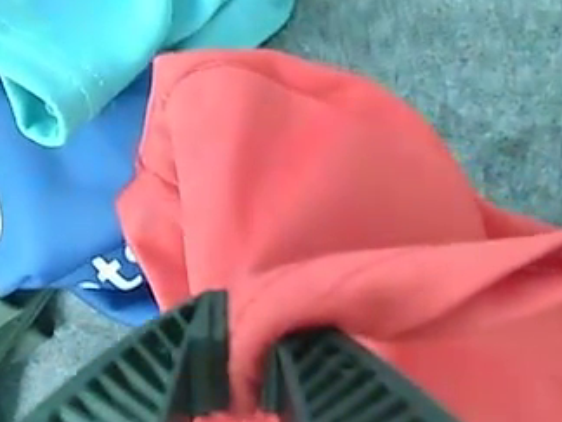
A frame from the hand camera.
From the camera's point of view, how much farther is the surface at [529, 110] than the surface at [37, 98]? Round it. -> 5 centimetres
Say which is more distant from the camera: the blue shirt located at [61, 216] or the surface at [32, 73]. -> the blue shirt located at [61, 216]
please estimate depth for the surface at [65, 256]
Round it. -> 23 centimetres
